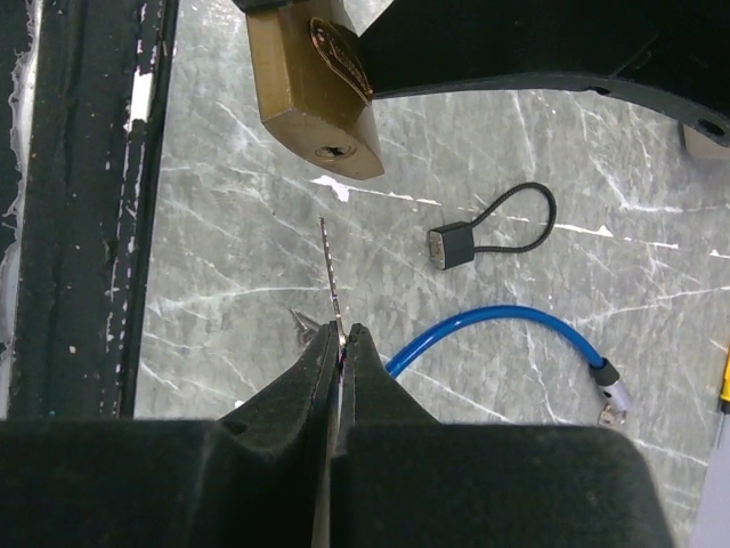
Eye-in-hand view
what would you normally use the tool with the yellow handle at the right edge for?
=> it looks like a screwdriver, so it's normally used for turning screws.
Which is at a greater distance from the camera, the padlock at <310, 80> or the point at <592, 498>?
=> Farther: the padlock at <310, 80>
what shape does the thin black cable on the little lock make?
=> a teardrop-like loop
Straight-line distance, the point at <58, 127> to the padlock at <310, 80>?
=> Straight line: 9.7 inches.
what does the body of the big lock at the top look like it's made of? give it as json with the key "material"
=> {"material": "metal"}
